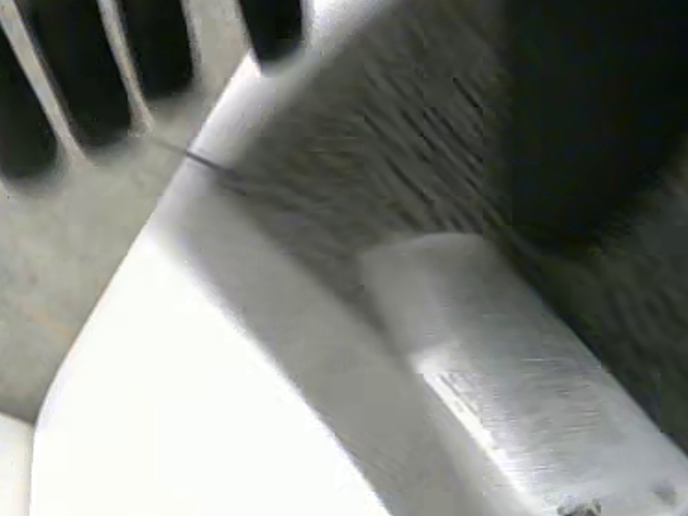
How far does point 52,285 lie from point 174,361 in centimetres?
24.9

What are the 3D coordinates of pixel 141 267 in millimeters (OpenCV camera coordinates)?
(-152, 7, 532)

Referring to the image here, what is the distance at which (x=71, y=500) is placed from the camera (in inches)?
16.35

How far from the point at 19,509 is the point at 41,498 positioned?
1.40 inches

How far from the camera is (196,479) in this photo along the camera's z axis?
11.65 inches

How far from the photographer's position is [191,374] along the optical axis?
13.96 inches

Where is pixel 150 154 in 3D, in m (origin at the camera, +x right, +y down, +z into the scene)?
(-0.156, -0.084, 0.570)

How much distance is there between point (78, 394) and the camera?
20.20 inches

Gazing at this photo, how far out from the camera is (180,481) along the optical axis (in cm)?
30.8

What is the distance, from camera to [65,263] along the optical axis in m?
0.576

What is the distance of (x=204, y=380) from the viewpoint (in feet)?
1.109

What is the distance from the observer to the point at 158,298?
1.502 ft

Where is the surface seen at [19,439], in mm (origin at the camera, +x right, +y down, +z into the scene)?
(-262, 148, 564)

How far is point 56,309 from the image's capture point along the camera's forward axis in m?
0.586
